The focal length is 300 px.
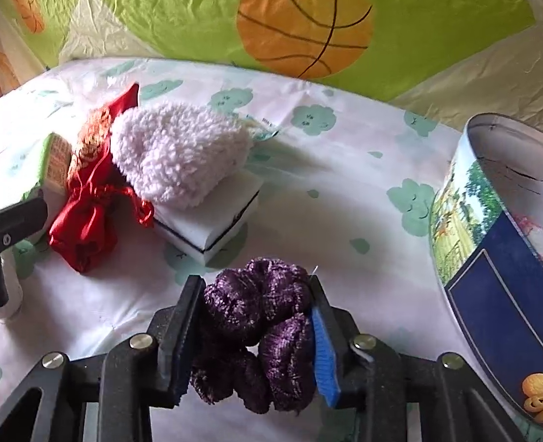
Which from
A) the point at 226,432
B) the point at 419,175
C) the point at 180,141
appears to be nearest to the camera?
the point at 226,432

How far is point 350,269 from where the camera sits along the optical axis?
170mm

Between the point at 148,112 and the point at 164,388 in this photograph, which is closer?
the point at 164,388

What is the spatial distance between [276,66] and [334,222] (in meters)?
0.232

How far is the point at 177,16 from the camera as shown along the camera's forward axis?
0.969ft

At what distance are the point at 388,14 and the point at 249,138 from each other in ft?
0.699

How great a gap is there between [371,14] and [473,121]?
0.479 feet

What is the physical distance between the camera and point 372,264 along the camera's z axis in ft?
0.569

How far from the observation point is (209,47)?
331 millimetres

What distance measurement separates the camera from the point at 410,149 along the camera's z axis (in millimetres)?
268

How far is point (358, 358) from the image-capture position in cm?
7.5

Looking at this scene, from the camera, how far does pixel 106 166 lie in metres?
0.152

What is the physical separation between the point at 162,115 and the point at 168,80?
238 mm

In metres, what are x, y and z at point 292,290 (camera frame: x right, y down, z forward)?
(0.007, 0.024, 0.103)

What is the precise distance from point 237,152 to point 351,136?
0.507 feet

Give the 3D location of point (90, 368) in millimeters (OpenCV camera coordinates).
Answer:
(-50, 43, 67)

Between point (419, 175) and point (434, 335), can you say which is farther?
point (419, 175)

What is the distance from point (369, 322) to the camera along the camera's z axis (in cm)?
14.7

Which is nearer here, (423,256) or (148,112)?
(148,112)

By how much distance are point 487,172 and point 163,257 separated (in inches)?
11.47

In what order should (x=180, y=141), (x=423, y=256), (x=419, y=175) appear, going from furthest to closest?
(x=419, y=175), (x=423, y=256), (x=180, y=141)

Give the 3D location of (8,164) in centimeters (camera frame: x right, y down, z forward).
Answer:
(-25.6, -5.2, 20.7)

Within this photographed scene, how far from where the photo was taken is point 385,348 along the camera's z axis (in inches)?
2.98
